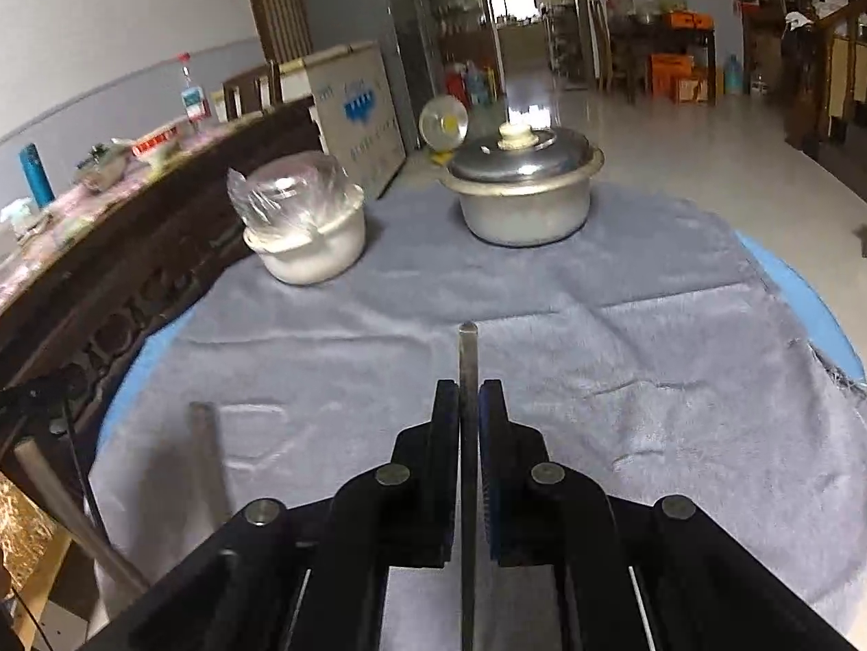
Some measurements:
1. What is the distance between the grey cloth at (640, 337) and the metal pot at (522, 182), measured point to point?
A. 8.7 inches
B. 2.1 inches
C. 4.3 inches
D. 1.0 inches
A
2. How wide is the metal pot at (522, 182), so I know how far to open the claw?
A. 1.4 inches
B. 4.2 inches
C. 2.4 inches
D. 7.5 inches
D
